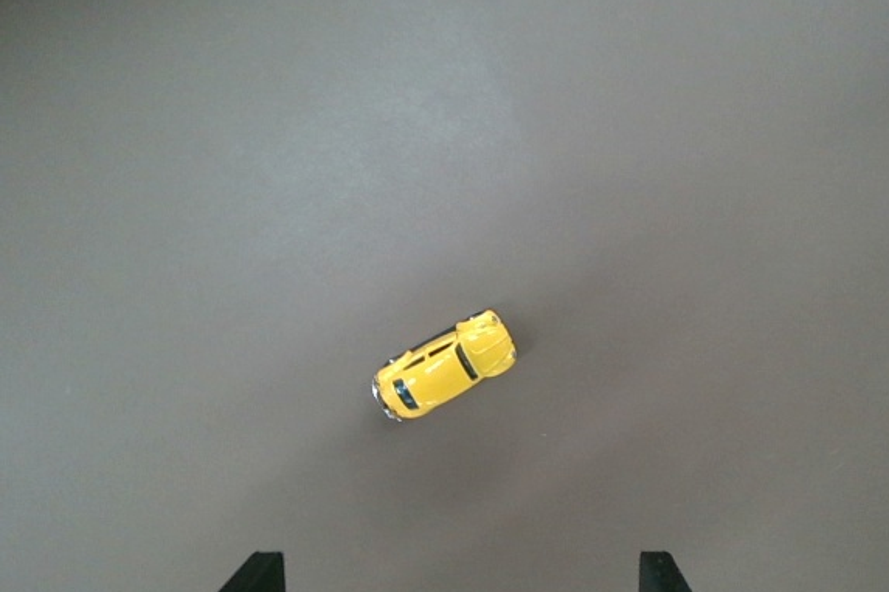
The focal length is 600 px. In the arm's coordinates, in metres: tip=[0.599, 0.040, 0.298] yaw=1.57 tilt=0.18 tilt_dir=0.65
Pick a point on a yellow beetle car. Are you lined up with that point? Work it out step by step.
Yellow beetle car: pixel (473, 351)
Where the gripper would land: (443, 326)
Offset right in the picture: about 0.021 m
Offset up in the picture: about -0.013 m
Picture right, in the arm's axes = (cos(yaw), sin(yaw)) = (cos(1.57), sin(1.57)) = (0.001, 1.000)
Picture up, in the arm's axes = (-sin(yaw), cos(yaw)) = (-1.000, 0.001)
Move = offset right * picture right + offset up * picture up = 0.021 * (0.001, 1.000) + (-0.013) * (-1.000, 0.001) = (0.013, 0.021) m
New position = tip + move = (0.599, 0.040) + (0.013, 0.021) = (0.612, 0.061) m
Distance to move = sqrt(0.013^2 + 0.021^2) = 0.025 m
Lined up (within 0.02 m)? 0.025 >= 0.02, so no
